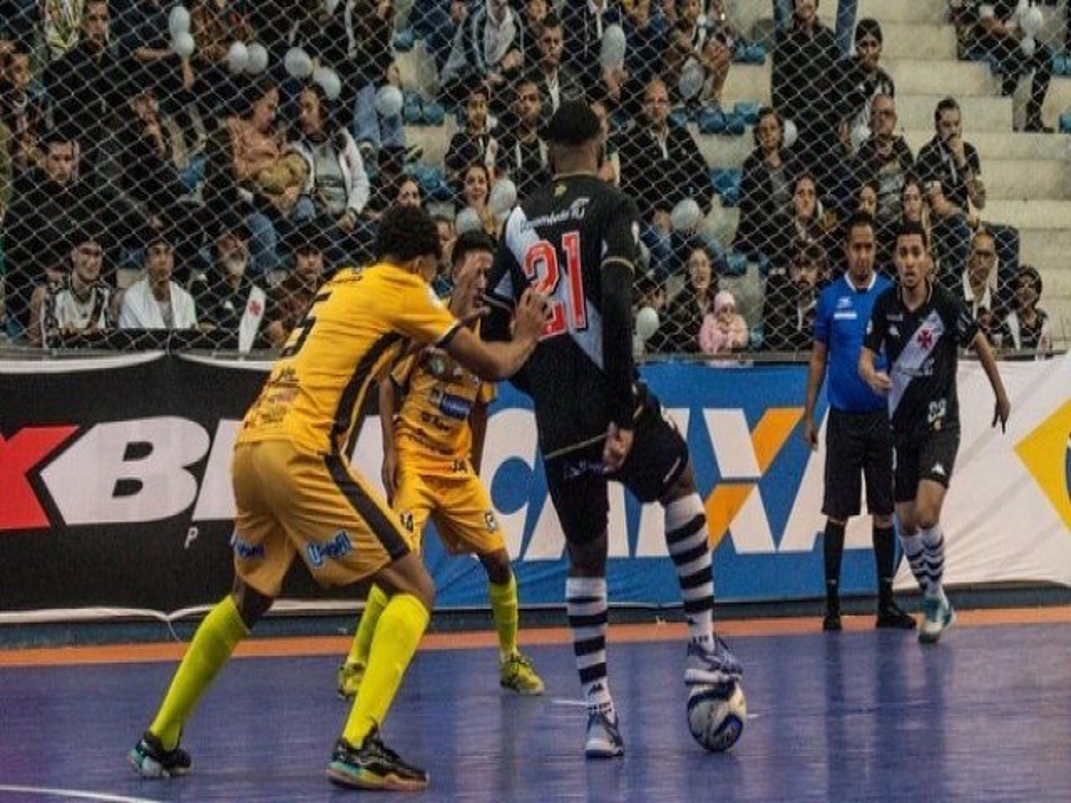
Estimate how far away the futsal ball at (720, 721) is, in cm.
916.4
